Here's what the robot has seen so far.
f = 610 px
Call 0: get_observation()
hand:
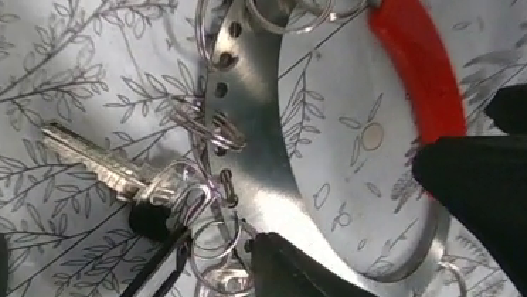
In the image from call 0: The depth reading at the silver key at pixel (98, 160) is 152 mm.
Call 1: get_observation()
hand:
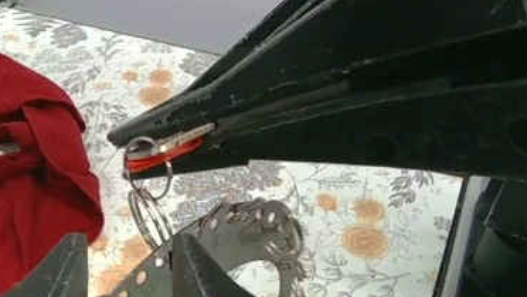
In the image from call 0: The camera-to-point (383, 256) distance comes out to 223 mm.
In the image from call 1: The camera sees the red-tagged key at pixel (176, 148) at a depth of 163 mm.
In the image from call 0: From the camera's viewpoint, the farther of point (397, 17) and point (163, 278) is point (397, 17).
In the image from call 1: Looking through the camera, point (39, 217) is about 547 mm away.
